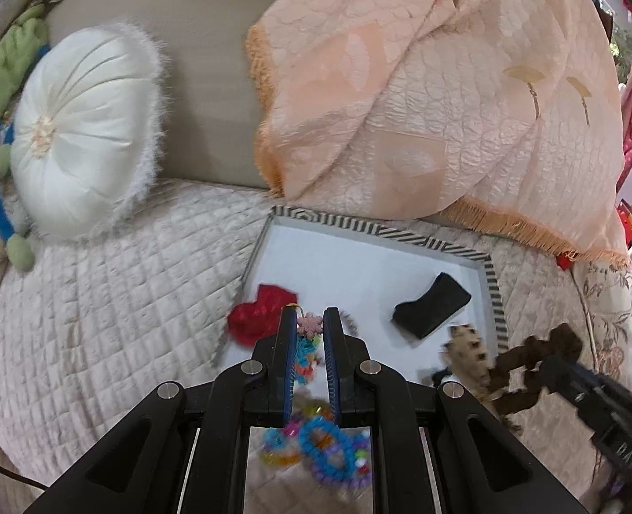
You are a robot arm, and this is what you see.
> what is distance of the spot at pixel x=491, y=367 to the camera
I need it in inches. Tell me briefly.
The spot at pixel x=491, y=367 sits 6.1 in from the camera.
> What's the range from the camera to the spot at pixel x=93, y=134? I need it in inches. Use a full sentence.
The spot at pixel x=93, y=134 appears at a camera distance of 9.6 in.
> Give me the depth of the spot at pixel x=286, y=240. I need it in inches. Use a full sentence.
The spot at pixel x=286, y=240 lies at roughly 14.5 in from the camera.
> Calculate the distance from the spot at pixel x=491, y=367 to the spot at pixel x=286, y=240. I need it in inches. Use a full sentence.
The distance separating the spot at pixel x=491, y=367 and the spot at pixel x=286, y=240 is roughly 11.5 in.
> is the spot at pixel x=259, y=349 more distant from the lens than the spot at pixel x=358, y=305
no
